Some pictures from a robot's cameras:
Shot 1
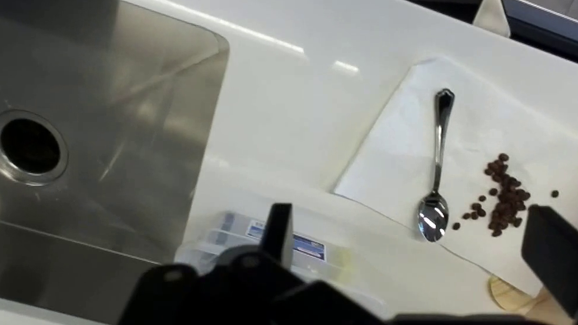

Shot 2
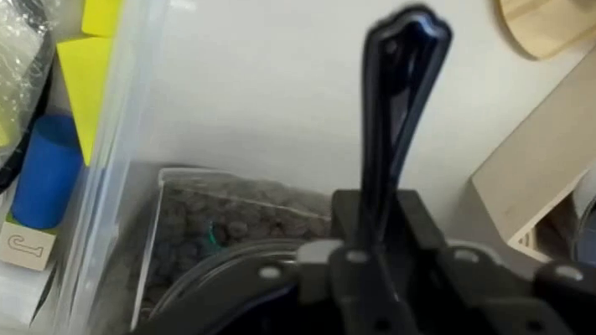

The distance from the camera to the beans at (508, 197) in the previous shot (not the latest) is 45.4 centimeters.
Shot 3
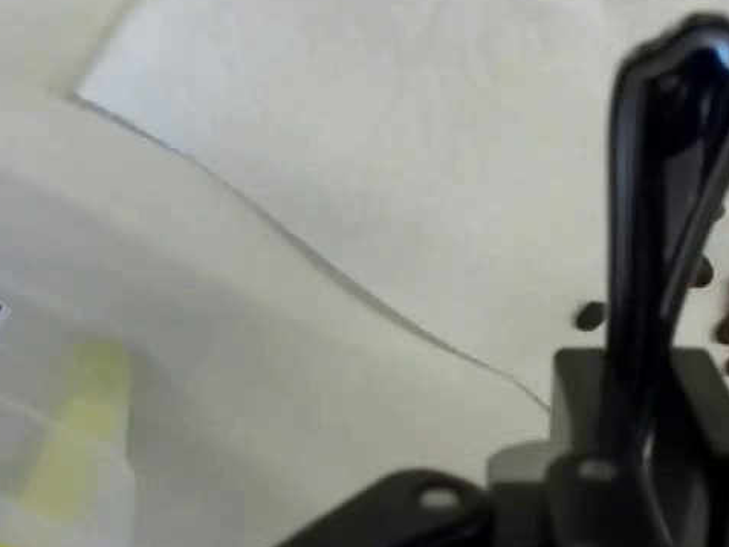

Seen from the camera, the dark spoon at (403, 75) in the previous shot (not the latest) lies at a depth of 14.4 centimeters.
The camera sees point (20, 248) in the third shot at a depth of 30.6 centimeters.
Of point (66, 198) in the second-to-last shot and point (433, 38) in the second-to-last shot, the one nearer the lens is point (433, 38) in the second-to-last shot.
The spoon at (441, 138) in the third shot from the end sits 44.1 centimeters from the camera.
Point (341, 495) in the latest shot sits 34.2 centimeters from the camera.
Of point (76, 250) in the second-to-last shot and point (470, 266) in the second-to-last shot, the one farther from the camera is point (76, 250) in the second-to-last shot.
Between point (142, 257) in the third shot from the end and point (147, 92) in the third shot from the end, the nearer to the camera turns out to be point (147, 92) in the third shot from the end.
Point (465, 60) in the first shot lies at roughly 41.4 centimeters from the camera.
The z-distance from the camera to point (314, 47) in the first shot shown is 42.5 centimeters.
